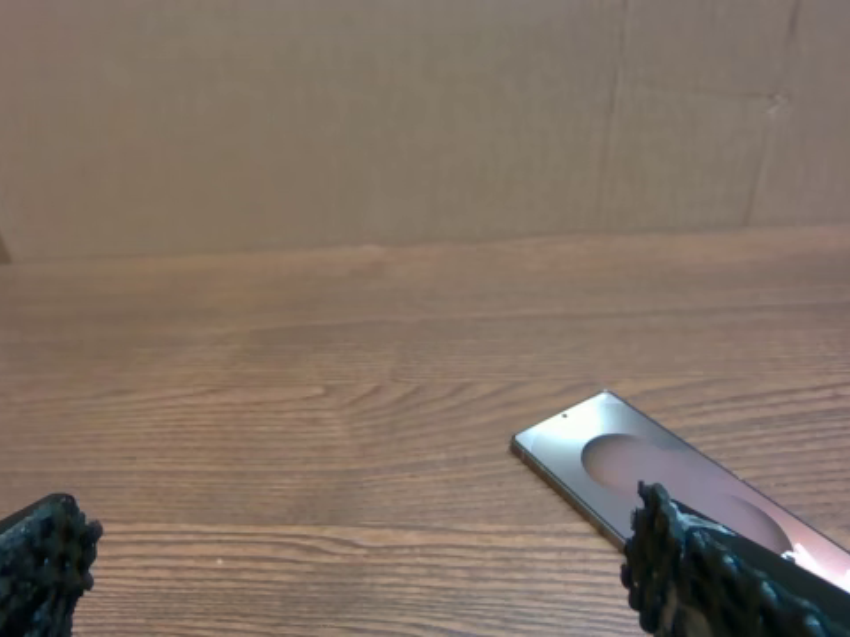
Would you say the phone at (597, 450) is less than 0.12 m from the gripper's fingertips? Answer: No.
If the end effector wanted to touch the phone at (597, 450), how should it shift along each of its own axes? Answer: 0.129 m to the right, 0.132 m down, 0.183 m forward.
